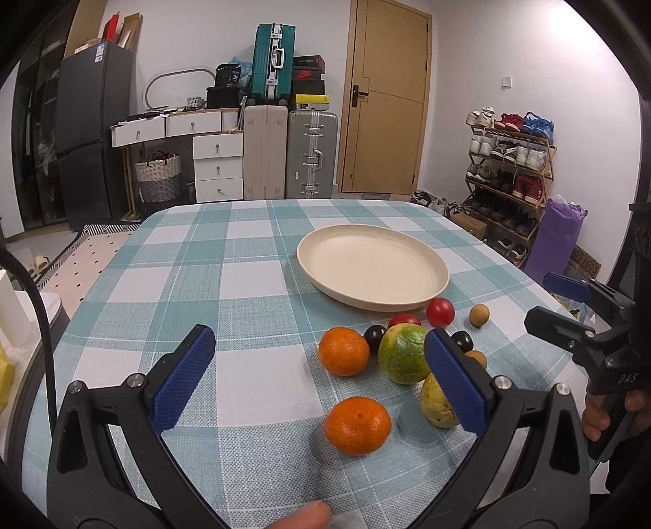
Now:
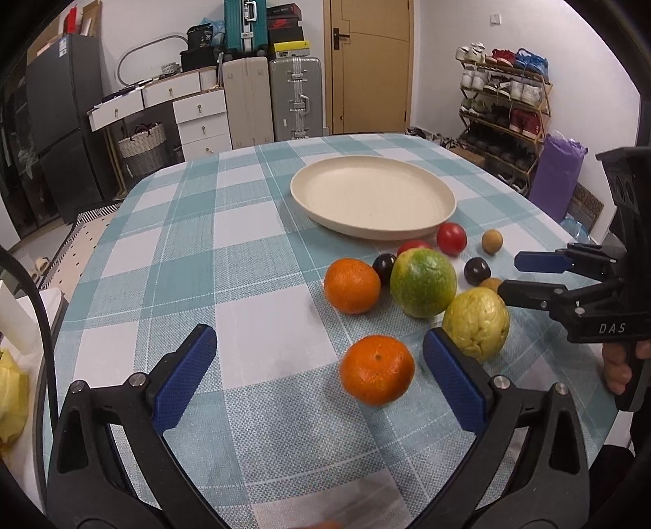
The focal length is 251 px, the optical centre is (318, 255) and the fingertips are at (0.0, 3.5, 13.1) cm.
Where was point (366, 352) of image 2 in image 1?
[349, 410]
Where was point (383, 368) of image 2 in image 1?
[362, 424]
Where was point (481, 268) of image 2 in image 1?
[464, 341]
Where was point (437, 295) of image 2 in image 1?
[418, 366]
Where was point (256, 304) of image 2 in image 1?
[255, 356]
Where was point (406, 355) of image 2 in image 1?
[385, 415]
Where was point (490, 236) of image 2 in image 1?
[477, 311]
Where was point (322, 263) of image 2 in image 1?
[319, 327]
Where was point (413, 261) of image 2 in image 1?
[400, 336]
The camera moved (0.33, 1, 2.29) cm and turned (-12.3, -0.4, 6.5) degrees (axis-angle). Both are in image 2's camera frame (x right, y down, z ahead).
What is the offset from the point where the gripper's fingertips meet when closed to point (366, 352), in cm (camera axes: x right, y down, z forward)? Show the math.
In image 1: (349, 410)
Lens distortion: too large to triangulate
Estimated depth ≈ 12.2 cm
Right of the camera ≈ 2.5 cm
Down from the camera ≈ 5.1 cm
Offset = (right, down, depth) − fingertips = (2.5, 5.1, 12.2) − (0.0, 3.5, 13.1) = (2.5, 1.6, -0.9) cm
Between the fingers? maybe
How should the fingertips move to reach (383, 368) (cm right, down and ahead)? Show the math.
In image 1: (362, 424)
Lens distortion: too large to triangulate
Estimated depth ≈ 11.4 cm
Right of the camera ≈ 3.2 cm
Down from the camera ≈ 5.7 cm
Offset = (right, down, depth) − fingertips = (3.2, 5.7, 11.4) − (0.0, 3.5, 13.1) = (3.2, 2.2, -1.7) cm
Between the fingers? maybe
